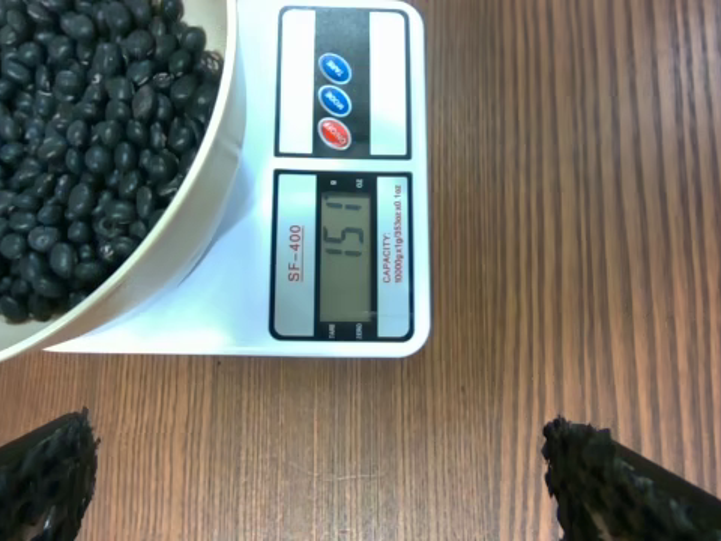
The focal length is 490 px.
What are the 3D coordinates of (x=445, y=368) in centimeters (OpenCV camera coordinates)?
(3.5, 4.1, 20.3)

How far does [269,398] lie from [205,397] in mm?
28

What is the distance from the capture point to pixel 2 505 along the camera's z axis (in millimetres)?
66

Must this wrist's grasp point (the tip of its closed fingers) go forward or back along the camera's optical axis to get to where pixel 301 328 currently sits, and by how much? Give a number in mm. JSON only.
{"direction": "forward", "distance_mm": 92}

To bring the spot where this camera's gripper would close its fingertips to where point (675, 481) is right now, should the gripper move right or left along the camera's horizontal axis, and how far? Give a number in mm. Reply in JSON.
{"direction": "right", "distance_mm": 52}

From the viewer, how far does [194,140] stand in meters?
0.161

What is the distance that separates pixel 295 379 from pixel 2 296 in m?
0.111

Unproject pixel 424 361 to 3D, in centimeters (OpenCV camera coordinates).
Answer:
(2.6, 3.8, 20.4)

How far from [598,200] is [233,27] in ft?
0.546

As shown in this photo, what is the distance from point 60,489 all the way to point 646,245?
22.0 cm

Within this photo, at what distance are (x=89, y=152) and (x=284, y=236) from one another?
0.074 metres

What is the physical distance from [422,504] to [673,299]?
0.132 metres

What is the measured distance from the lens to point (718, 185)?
213mm

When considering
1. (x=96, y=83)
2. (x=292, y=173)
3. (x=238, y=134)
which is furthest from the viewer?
(x=292, y=173)

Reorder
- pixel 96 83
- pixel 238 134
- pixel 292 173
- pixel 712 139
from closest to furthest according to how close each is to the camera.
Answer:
pixel 238 134 < pixel 96 83 < pixel 292 173 < pixel 712 139

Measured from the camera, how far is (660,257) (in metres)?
0.209

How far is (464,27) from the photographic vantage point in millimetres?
226

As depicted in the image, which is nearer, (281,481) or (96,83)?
(96,83)

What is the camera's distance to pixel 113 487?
0.200m

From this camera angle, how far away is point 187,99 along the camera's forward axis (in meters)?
0.161

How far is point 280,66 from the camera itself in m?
0.202

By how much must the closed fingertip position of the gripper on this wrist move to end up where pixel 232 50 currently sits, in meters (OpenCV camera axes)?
(-0.024, -0.086, 0.019)

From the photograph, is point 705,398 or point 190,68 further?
point 705,398

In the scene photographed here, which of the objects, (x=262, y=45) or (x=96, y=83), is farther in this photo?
(x=262, y=45)

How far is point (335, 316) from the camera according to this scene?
188mm

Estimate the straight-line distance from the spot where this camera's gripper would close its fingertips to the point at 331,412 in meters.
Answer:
0.110

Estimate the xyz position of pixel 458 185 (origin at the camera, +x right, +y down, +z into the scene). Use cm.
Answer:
(4.2, -3.7, 21.5)
